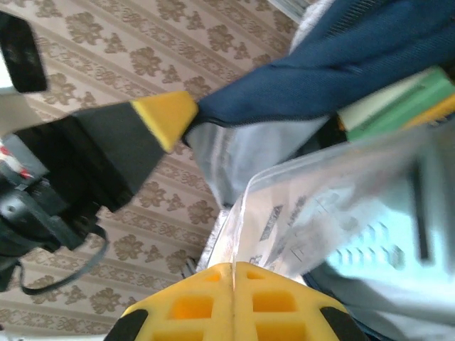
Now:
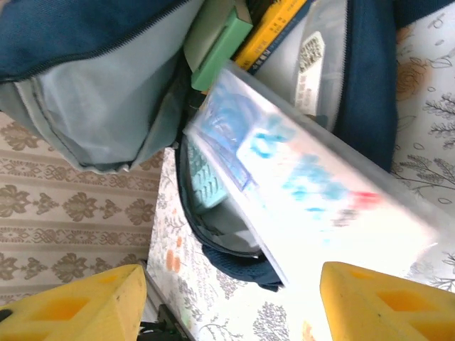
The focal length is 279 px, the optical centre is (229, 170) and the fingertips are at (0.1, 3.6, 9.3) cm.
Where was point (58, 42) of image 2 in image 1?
[285, 105]
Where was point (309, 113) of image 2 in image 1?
out of view
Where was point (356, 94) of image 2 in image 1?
out of view
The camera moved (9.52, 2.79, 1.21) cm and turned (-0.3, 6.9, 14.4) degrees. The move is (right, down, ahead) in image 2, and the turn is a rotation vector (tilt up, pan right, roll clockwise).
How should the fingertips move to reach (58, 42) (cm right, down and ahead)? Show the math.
In image 1: (285, 105)
Lens distortion: small
Without the rotation = (285, 105) rotated by (0.3, -6.9, -14.4) degrees = (233, 97)
Disparity in x = 233 − 58 = 175 px
Pixels from centre = 233 − 229 = 4 px
Depth = (focal length × move right − pixels from centre × move ahead) ÷ disparity = (279 × 9.52 − 4 × 1.21) ÷ 175 = (2656.08 − 4.84) ÷ 175 = 2651.24 ÷ 175 = 15.1 cm
Right of the camera ≈ -9.4 cm
Down from the camera ≈ -7.1 cm
From the fingertips = (right, down, depth) − fingertips = (-9.4, -7.1, 15.1) − (0.1, 3.6, 9.3) = (-9.5, -10.7, 5.8) cm
Would the fingertips close on that exact spot? no
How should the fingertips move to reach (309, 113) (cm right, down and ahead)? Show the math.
In image 1: out of view, so can't triangulate
Depth ≈ 20.5 cm
Right of the camera = (x − centre x) × depth ÷ focal length = (309 − 229) × 20.5 ÷ 279 = 5.9 cm
Down from the camera = (y − centre y) × depth ÷ focal length = (113 − 170) × 20.5 ÷ 279 = -4.2 cm
From the fingertips = (right, down, depth) − fingertips = (5.9, -4.2, 20.5) − (0.1, 3.6, 9.3) = (5.8, -7.8, 11.2) cm
Would the fingertips close on that exact spot? no
